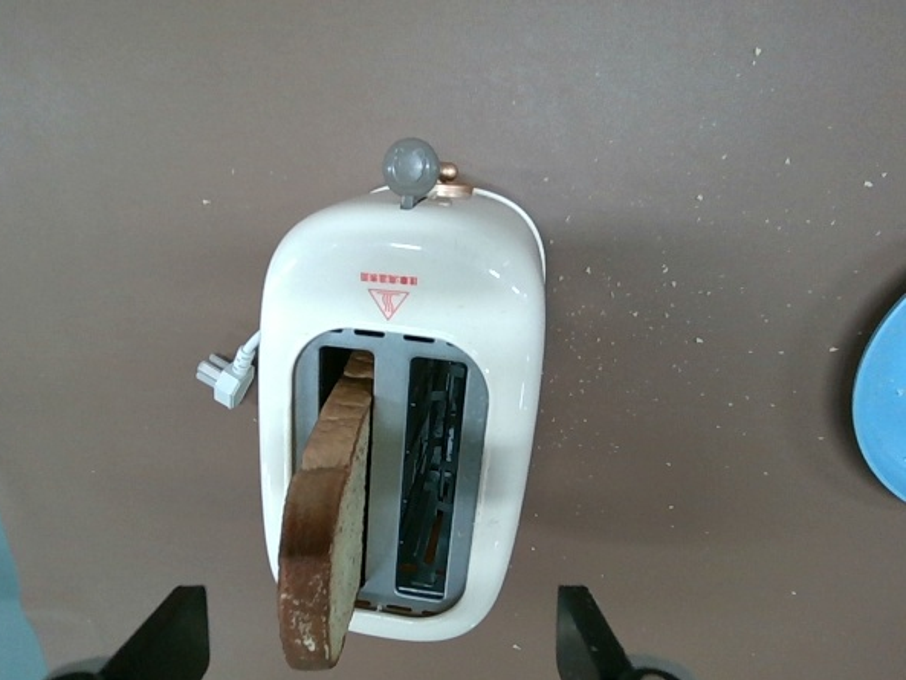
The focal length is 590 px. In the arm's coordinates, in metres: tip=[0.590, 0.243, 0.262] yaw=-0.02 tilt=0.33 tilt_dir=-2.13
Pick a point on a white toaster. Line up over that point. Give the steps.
White toaster: pixel (410, 396)
Going straight down, the gripper lands at: (444, 411)
Offset right in the picture ≈ -0.014 m
Offset up in the picture ≈ 0.011 m
Picture right, in the arm's axes = (cos(yaw), sin(yaw)) = (cos(-0.02), sin(-0.02)) = (1.000, -0.020)
Picture up, in the arm's axes = (-sin(yaw), cos(yaw)) = (0.020, 1.000)
Move = offset right · picture right + offset up · picture up = -0.014 · (1.000, -0.020) + 0.011 · (0.020, 1.000) = (-0.014, 0.011) m
Target = tip + move = (0.590, 0.243) + (-0.014, 0.011) = (0.576, 0.254) m
Length of the move = √((-0.014)² + 0.011²) = 0.018 m
Lined up already (within 0.02 m)? 0.018 < 0.02, so yes
